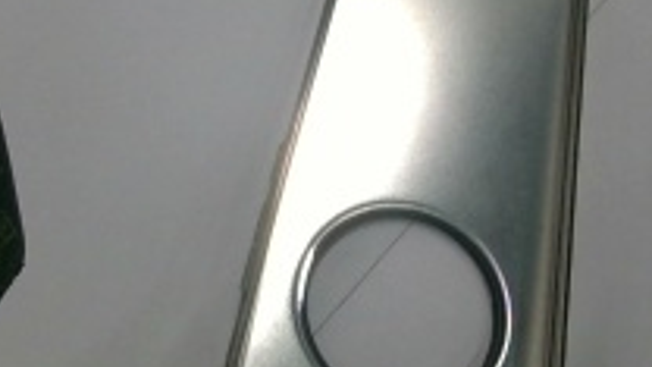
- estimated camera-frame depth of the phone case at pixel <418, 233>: 18.5 cm
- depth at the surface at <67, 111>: 18.6 cm
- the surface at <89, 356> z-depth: 16.3 cm
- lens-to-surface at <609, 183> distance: 19.8 cm
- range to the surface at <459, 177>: 19.3 cm
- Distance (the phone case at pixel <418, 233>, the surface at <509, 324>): 3.3 cm
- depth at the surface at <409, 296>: 17.8 cm
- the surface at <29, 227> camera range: 17.2 cm
